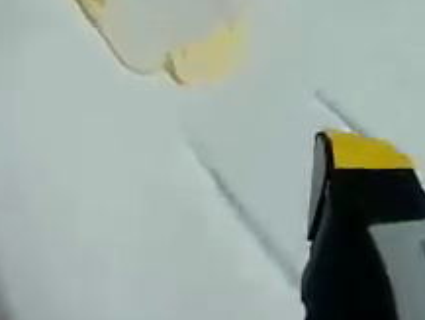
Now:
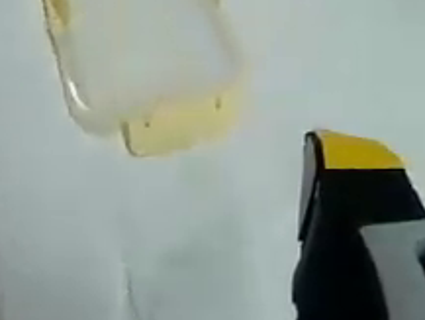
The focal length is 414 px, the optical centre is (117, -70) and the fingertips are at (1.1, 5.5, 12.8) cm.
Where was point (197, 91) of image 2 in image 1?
[211, 32]
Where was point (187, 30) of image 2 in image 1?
out of view
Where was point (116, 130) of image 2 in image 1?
[160, 69]
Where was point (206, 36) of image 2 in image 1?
out of view
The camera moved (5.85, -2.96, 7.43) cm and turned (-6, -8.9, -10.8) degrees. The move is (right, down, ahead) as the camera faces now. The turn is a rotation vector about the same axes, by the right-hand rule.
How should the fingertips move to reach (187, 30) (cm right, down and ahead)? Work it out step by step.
Match in image 1: out of view, so can't triangulate
Depth by eye ~ 25.7 cm
Right of the camera ~ 4.5 cm
Down from the camera ~ 6.4 cm
From the fingertips = (right, down, depth) - fingertips = (4.5, 6.4, 25.7) - (1.1, 5.5, 12.8) = (3.4, 0.9, 12.9) cm
Between the fingers? no
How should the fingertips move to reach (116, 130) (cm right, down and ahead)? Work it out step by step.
Match in image 1: (160, 69)
Lens distortion: too large to triangulate
Depth by eye ~ 20.1 cm
Right of the camera ~ 0.0 cm
Down from the camera ~ 10.6 cm
From the fingertips = (right, down, depth) - fingertips = (0.0, 10.6, 20.1) - (1.1, 5.5, 12.8) = (-1.1, 5.1, 7.3) cm
Between the fingers? no
